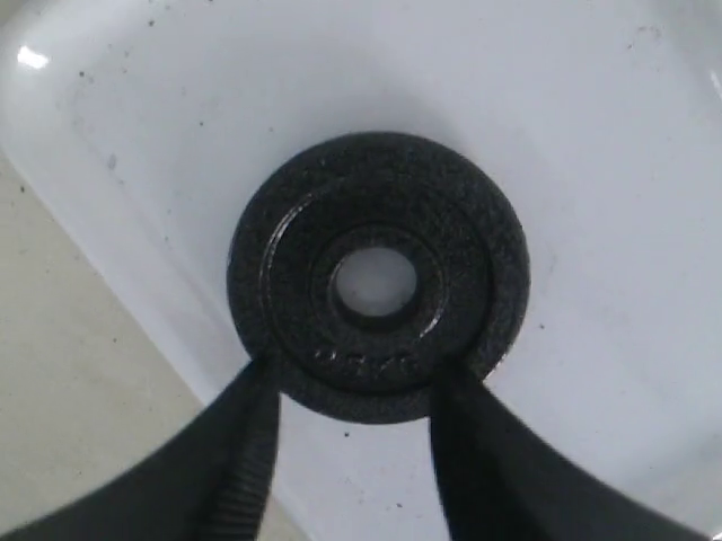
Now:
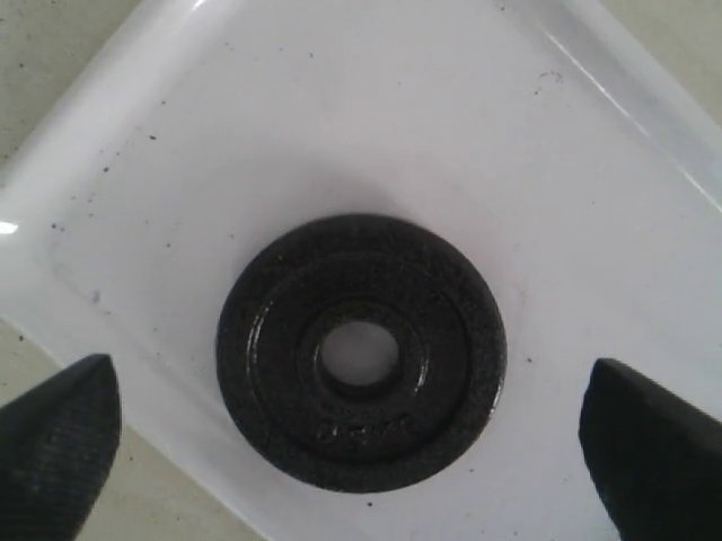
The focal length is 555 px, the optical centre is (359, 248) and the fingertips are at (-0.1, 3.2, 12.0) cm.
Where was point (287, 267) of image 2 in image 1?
[327, 175]
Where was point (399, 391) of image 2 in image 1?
[410, 328]
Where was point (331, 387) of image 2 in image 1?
[339, 309]
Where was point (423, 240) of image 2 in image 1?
[474, 178]
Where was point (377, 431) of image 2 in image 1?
[376, 363]
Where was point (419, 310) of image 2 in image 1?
[449, 251]
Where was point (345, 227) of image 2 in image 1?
[398, 144]
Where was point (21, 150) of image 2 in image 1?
out of view
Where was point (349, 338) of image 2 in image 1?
[368, 264]
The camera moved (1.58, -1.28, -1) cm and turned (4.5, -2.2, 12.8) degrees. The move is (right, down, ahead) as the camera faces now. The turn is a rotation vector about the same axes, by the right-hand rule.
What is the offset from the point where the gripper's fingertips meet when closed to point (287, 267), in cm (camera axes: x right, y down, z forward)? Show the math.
In image 1: (327, 175)
Lens distortion: small
Corrected for the turn = (327, 175) rotated by (-4.5, 2.2, -12.8) degrees = (338, 225)
Parallax in x = 338 − 287 = 51 px
Pixels from centre = 338 − 359 = -21 px
Depth = (focal length × move right − pixels from centre × move ahead) ÷ parallax = (555 × 1.58 − (-21) × (-1)) ÷ 51 = (876.9 − 21) ÷ 51 = 855.9 ÷ 51 = 16.8 cm
Right of the camera = (x − centre x) × depth ÷ focal length = (287 − 359) × 16.8 ÷ 555 = -2.2 cm
Down from the camera = (y − centre y) × depth ÷ focal length = (267 − 248) × 16.8 ÷ 555 = 0.6 cm
Offset = (right, down, depth) − fingertips = (-2.2, 0.6, 16.8) − (-0.1, 3.2, 12.0) = (-2.1, -2.6, 4.8) cm
Between the fingers? no
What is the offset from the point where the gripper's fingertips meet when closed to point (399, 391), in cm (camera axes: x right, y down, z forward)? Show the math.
In image 1: (410, 328)
Lens distortion: small
Corrected for the turn = (410, 328) rotated by (-4.5, 2.2, -12.8) degrees = (454, 357)
Parallax in x = 454 − 399 = 55 px
Pixels from centre = 454 − 359 = 95 px
Depth = (focal length × move right − pixels from centre × move ahead) ÷ parallax = (555 × 1.58 − 95 × (-1)) ÷ 55 = (876.9 − (-95)) ÷ 55 = 971.9 ÷ 55 = 17.7 cm
Right of the camera = (x − centre x) × depth ÷ focal length = (399 − 359) × 17.7 ÷ 555 = 1.3 cm
Down from the camera = (y − centre y) × depth ÷ focal length = (391 − 248) × 17.7 ÷ 555 = 4.6 cm
Offset = (right, down, depth) − fingertips = (1.3, 4.6, 17.7) − (-0.1, 3.2, 12.0) = (1.4, 1.4, 5.7) cm
Between the fingers? no
